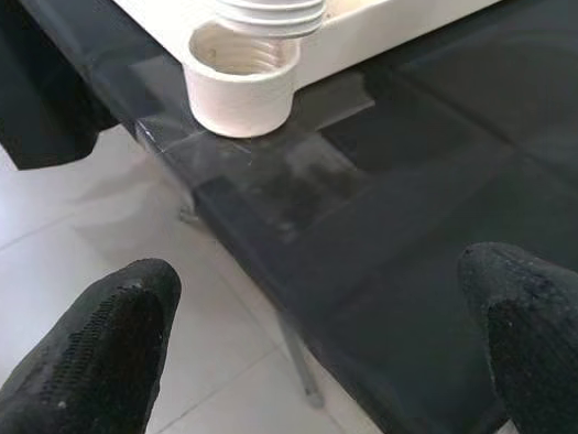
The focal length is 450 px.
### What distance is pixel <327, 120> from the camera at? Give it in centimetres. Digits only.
24.4

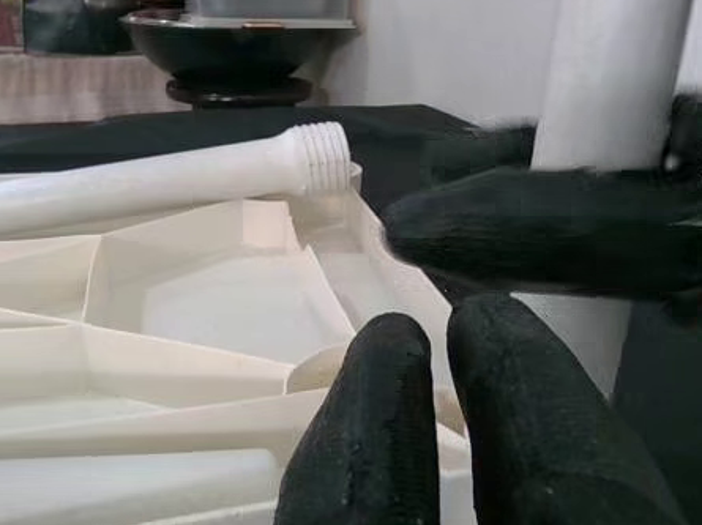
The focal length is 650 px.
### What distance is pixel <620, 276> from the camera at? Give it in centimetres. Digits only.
13.5

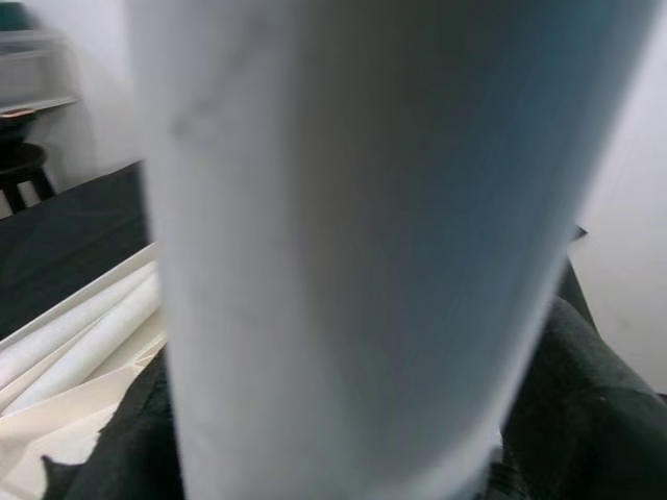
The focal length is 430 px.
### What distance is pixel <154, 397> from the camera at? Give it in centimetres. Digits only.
7.2

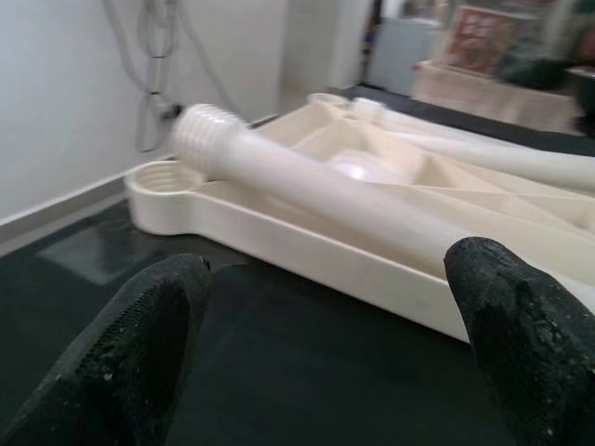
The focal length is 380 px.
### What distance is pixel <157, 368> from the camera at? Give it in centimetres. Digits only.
7.1

